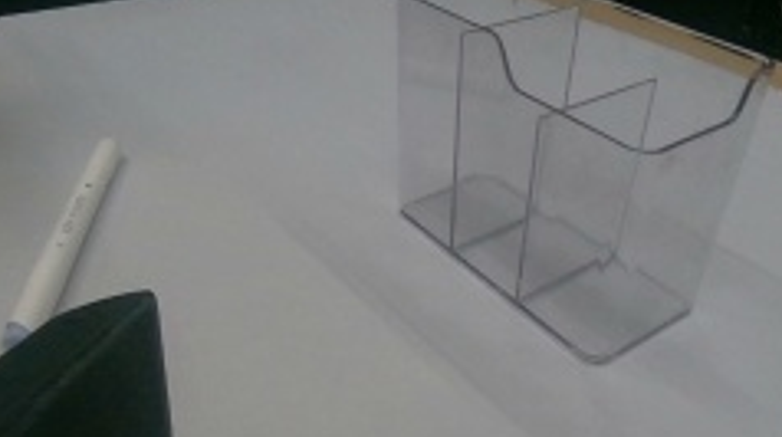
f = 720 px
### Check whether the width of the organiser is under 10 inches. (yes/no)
Yes

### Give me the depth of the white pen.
11.0 inches

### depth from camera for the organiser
8.8 inches

